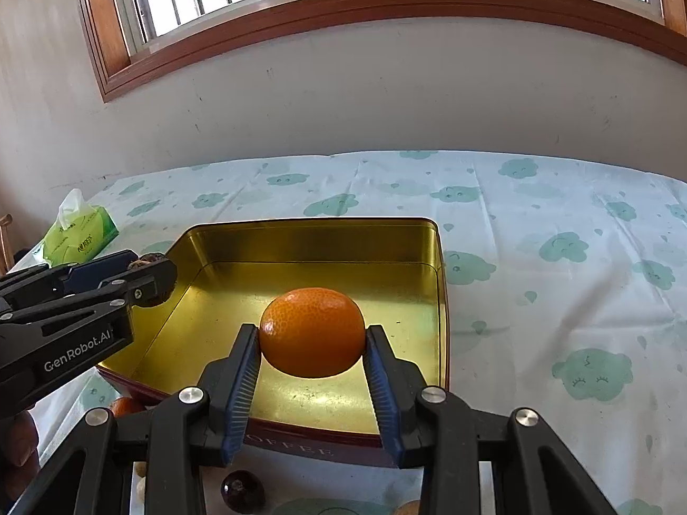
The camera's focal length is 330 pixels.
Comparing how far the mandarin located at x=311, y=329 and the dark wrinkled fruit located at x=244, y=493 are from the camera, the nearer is the mandarin.
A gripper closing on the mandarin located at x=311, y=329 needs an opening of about 39 millimeters.
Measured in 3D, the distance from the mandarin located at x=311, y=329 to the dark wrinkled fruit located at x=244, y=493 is 110 millimeters.
